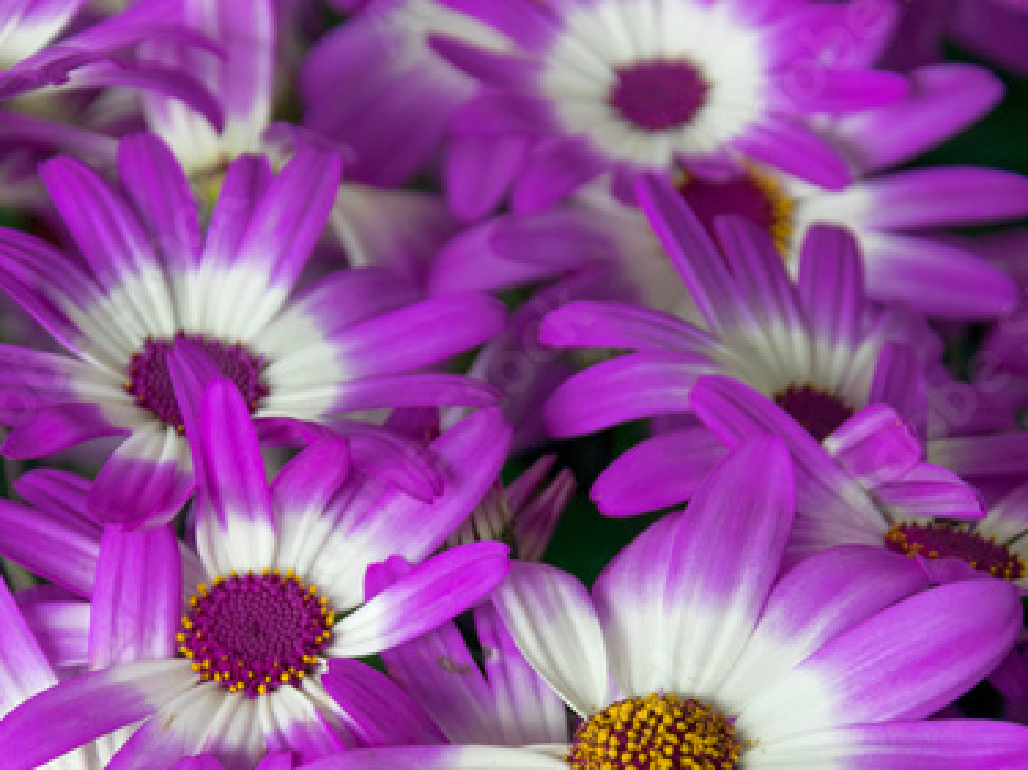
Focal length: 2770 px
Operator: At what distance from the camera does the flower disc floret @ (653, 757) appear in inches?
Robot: approximately 7.9 in
